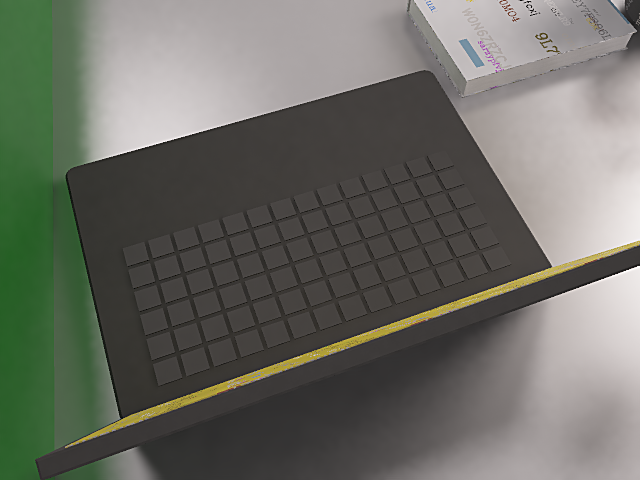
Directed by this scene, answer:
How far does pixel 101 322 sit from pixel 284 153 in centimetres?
19.2

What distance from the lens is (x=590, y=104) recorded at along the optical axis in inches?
23.14

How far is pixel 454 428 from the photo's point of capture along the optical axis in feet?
1.461

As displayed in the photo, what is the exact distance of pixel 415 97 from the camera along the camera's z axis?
0.574 meters

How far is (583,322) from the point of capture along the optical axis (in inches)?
19.07

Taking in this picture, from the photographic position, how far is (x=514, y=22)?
23.91 inches

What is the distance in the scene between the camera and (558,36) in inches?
23.58

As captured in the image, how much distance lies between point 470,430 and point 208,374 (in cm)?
17.7

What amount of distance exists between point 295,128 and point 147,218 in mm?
141

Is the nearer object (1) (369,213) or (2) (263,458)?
(2) (263,458)

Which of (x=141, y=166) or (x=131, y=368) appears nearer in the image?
(x=131, y=368)

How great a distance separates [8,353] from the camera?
386 millimetres

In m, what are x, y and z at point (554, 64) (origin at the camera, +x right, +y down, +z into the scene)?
(0.209, -0.157, 0.602)

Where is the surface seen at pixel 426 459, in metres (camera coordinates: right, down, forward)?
(0.069, 0.142, 0.435)

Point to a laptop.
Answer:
(296, 255)

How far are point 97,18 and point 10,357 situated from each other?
1.222 feet

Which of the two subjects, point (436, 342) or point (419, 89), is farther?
point (419, 89)

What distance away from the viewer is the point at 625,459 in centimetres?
43.6
